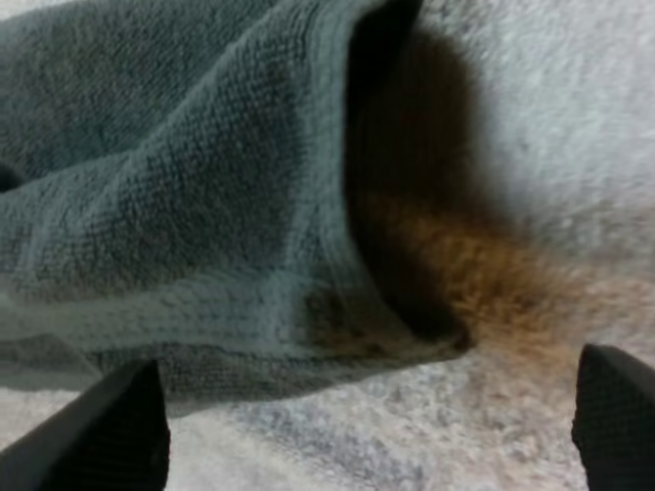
Question: Find the distance between the spot at (564, 38) and the spot at (484, 247). I need it in inches.
Answer: 2

Question: Which is nearest the camera out of the spot at (368, 464) and the spot at (528, 288)?
Answer: spot at (528, 288)

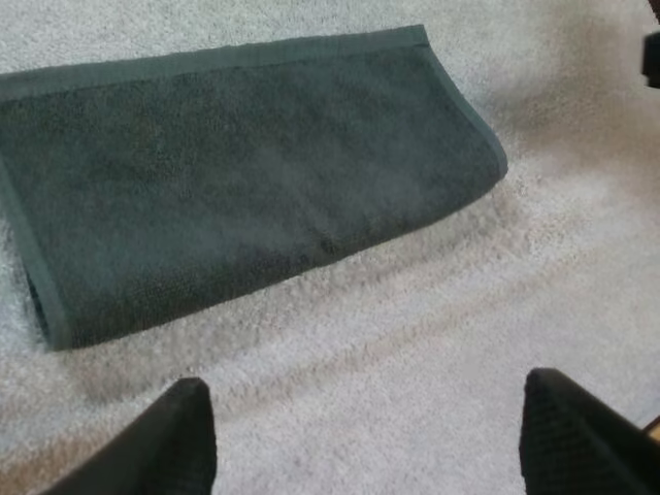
Question: Find the distance between the spot at (528, 86) and the spot at (634, 348). I need it in inches.
Answer: 8

Question: Which is nearest the camera out of the spot at (389, 250) and the spot at (534, 394)?
Answer: spot at (534, 394)

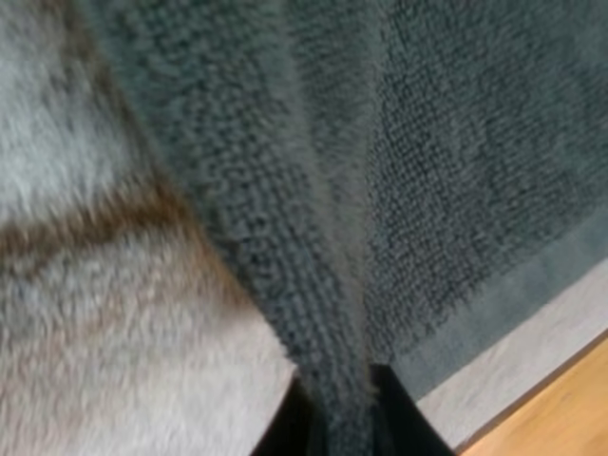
Question: Find the distance between the spot at (144, 295) and the spot at (167, 155). I need it in inches.
Answer: 2

Question: Which is nearest the camera out of the spot at (540, 80) and the spot at (397, 66)?
Answer: spot at (397, 66)

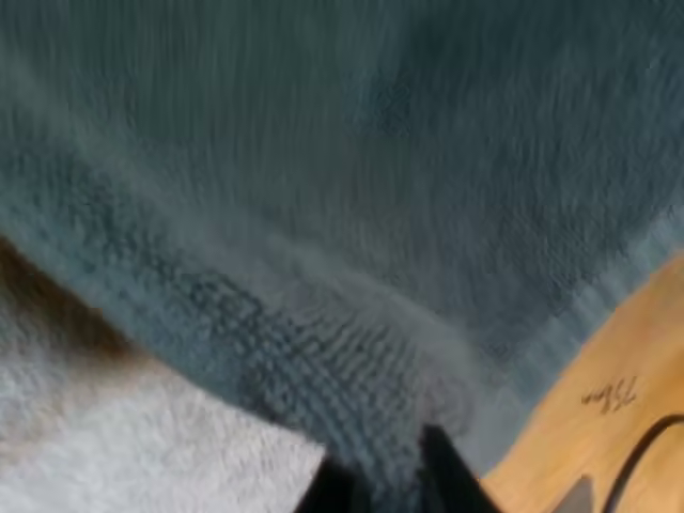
Question: Find the distance between the spot at (544, 422) and the spot at (329, 79). I need it in inches.
Answer: 10

Question: Which is nearest the camera out of the spot at (544, 422) and the spot at (169, 488)?
Answer: spot at (169, 488)

